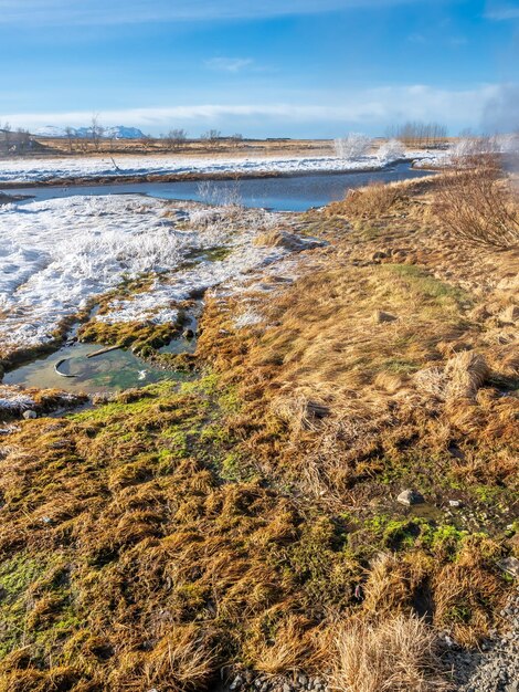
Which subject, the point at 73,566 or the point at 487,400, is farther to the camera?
the point at 487,400

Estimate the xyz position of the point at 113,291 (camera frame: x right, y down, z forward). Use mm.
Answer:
(-5037, -1882, 14625)

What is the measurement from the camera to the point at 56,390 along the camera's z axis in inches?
327

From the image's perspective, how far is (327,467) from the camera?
565cm

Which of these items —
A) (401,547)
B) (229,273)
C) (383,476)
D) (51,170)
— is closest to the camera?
(401,547)

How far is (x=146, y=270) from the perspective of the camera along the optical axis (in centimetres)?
1661

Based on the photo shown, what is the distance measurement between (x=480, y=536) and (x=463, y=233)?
13.3 meters

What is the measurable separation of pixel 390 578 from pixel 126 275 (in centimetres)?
1444

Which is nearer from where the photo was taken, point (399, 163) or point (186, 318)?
point (186, 318)

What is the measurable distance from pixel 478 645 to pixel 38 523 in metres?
4.73

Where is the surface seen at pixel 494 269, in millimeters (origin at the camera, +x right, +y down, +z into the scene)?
(6878, -2250, 12453)

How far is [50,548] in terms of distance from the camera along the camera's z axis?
4.76 metres

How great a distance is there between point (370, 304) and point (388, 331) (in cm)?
224

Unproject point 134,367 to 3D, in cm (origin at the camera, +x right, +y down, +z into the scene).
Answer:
(-283, 49, 959)

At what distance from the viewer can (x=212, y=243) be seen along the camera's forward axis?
20312 mm

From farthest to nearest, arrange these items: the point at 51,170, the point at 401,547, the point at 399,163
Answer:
the point at 399,163 > the point at 51,170 > the point at 401,547

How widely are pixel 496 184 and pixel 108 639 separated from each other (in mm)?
15067

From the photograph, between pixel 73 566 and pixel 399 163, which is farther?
pixel 399 163

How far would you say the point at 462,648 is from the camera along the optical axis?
3449mm

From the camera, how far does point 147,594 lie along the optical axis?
415cm

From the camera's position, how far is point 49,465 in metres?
6.13

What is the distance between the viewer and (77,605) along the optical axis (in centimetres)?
408

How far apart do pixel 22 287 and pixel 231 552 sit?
1342 cm
